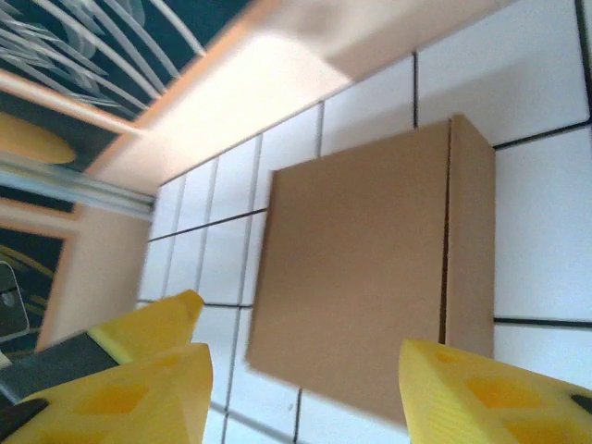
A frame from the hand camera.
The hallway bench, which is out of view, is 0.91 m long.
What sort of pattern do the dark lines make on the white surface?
The dark lines form a grid between the white tiles.
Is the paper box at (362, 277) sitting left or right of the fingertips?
right
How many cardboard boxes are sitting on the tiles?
There is one cardboard box on the tiles.
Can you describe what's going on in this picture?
A plain brown box rests on a white tiled surface, with yellow gripper parts reaching in from the bottom of the view. Behind it are pale wood-coloured edges and dark panels with light curved lines on them.
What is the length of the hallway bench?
The hallway bench is 0.91 m long.
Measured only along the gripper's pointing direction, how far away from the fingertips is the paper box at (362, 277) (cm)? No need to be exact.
10 centimeters
